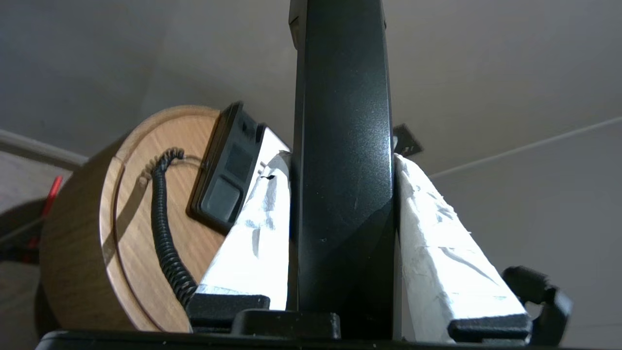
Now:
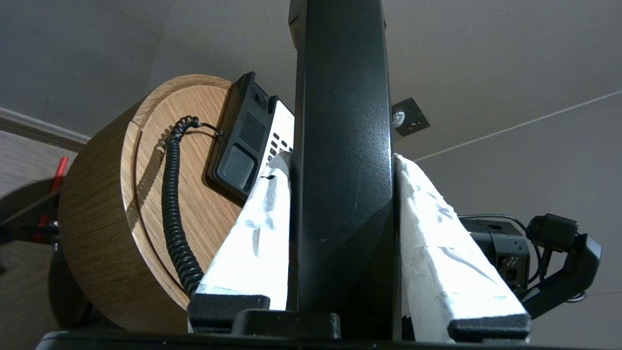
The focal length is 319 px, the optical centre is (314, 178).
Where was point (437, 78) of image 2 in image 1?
[429, 106]
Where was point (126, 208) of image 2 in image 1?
[102, 246]
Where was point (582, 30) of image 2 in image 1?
[570, 64]
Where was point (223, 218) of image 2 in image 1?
[205, 250]
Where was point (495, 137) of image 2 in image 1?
[490, 163]
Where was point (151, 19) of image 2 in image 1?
[143, 51]
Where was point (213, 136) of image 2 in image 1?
[199, 167]
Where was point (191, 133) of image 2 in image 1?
[176, 165]
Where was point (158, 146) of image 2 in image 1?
[142, 176]
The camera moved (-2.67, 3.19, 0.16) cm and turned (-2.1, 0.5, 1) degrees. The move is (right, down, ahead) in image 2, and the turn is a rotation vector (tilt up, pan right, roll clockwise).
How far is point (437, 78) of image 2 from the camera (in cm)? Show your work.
Match in image 1: (429, 106)
Lens distortion: small
With the camera's turn undone = (429, 106) rotated by (2.1, -0.5, -1) degrees = (426, 92)
Disparity in y = 92 − 78 = 14 px
Pixels from centre = 92 − 178 = -86 px
Depth = (focal length × move down − pixels from centre × move ahead) ÷ disparity = (319 × 3.19 − (-86) × 0.16) ÷ 14 = (1017.61 − (-13.76)) ÷ 14 = 1031.37 ÷ 14 = 73.7 cm
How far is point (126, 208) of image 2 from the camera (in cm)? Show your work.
Match in image 1: (102, 246)
Lens distortion: small
With the camera's turn undone = (102, 246) rotated by (2.1, -0.5, -1) degrees = (101, 238)
Disparity in y = 238 − 208 = 30 px
Pixels from centre = 238 − 178 = 60 px
Depth = (focal length × move down − pixels from centre × move ahead) ÷ disparity = (319 × 3.19 − 60 × 0.16) ÷ 30 = (1017.61 − 9.6) ÷ 30 = 1008.01 ÷ 30 = 33.6 cm
